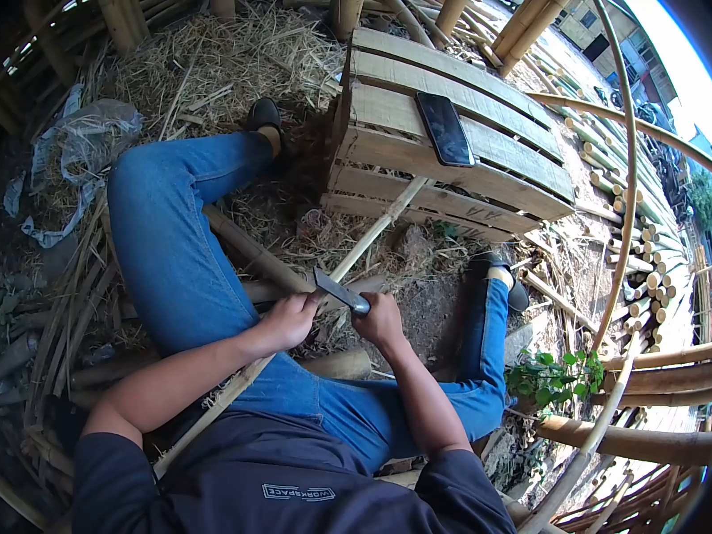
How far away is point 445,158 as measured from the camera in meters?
0.403

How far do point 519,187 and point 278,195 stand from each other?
0.595m

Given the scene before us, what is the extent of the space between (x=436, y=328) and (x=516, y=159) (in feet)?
1.597

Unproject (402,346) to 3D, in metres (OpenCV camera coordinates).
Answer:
(0.082, 0.137, 0.458)

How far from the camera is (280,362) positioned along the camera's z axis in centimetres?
40.4

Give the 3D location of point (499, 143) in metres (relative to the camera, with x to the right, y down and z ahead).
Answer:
(0.299, -0.255, 0.466)

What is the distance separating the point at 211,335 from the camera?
1.063 feet

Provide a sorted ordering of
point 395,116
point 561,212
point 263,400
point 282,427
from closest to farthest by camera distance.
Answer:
point 282,427, point 263,400, point 395,116, point 561,212

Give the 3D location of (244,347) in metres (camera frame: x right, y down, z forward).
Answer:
(-0.134, 0.098, 0.302)

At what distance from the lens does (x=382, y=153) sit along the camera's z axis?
44.8cm

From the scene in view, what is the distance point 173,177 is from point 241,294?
19.4 cm

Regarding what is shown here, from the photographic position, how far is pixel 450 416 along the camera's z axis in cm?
40.1

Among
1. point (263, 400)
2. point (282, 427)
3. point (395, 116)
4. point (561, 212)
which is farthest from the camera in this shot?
point (561, 212)

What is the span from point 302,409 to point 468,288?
0.599 metres

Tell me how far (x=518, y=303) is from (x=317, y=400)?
744 millimetres

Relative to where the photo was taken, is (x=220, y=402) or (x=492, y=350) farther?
(x=492, y=350)

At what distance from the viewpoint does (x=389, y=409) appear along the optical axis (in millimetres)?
448

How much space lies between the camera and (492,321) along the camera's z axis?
2.095 feet

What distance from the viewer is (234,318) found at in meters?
0.353

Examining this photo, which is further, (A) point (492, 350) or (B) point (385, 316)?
(A) point (492, 350)

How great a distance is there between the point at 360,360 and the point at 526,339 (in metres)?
0.602

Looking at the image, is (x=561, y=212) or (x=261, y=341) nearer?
(x=261, y=341)

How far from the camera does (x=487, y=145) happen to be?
45.6 centimetres
